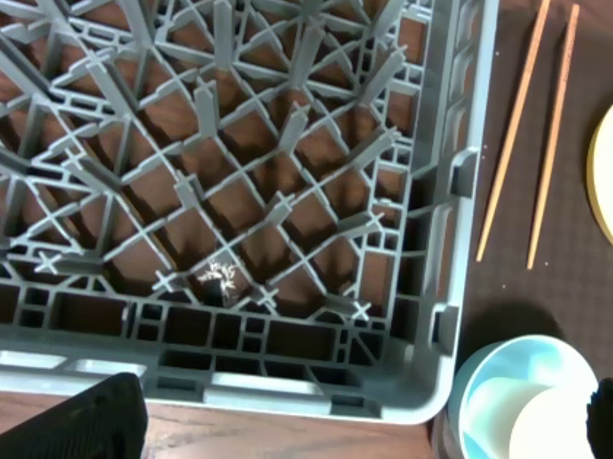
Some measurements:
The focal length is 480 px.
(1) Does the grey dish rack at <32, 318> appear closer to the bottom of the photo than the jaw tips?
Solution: No
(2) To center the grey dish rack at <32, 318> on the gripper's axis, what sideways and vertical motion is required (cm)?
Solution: Left: 20.6 centimeters; down: 10.2 centimeters
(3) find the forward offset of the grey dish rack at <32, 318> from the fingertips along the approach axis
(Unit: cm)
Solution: 16.6 centimeters
